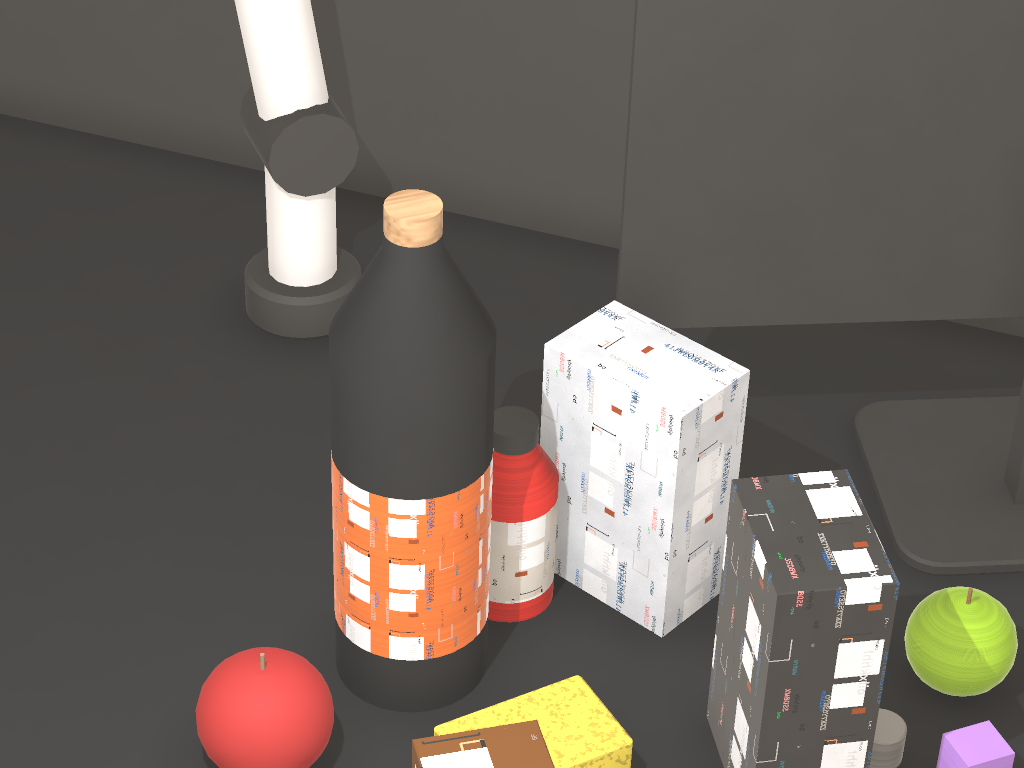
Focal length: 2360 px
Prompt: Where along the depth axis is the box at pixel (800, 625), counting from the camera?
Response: 118 cm.

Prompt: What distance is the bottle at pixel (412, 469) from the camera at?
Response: 123 cm.

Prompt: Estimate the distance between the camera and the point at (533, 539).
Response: 137 cm.

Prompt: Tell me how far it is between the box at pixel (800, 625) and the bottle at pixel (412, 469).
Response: 22 cm.

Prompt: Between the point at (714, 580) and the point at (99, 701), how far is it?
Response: 37 cm.

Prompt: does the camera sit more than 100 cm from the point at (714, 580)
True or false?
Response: True.

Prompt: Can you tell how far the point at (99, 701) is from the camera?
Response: 134 cm.

